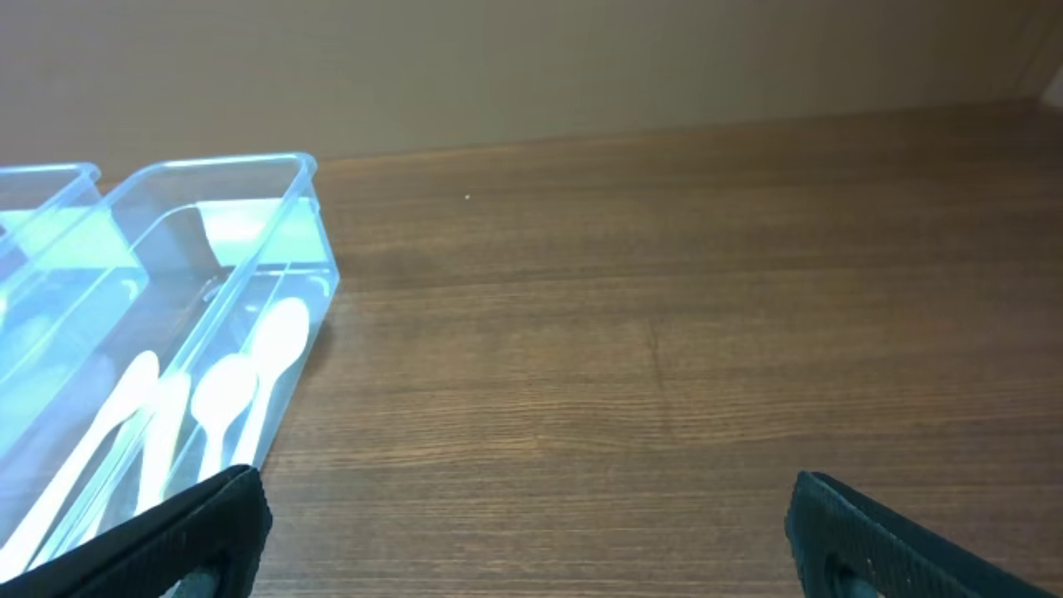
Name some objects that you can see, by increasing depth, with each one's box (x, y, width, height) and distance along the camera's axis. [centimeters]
white plastic spoon: [136, 372, 55, 143]; 32.0 cm
white plastic spoon: [191, 354, 66, 128]; 33.1 cm
white plastic spoon: [0, 350, 159, 231]; 33.3 cm
white plastic spoon: [231, 297, 80, 168]; 35.7 cm
clear plastic bin: [0, 153, 339, 427]; 42.7 cm

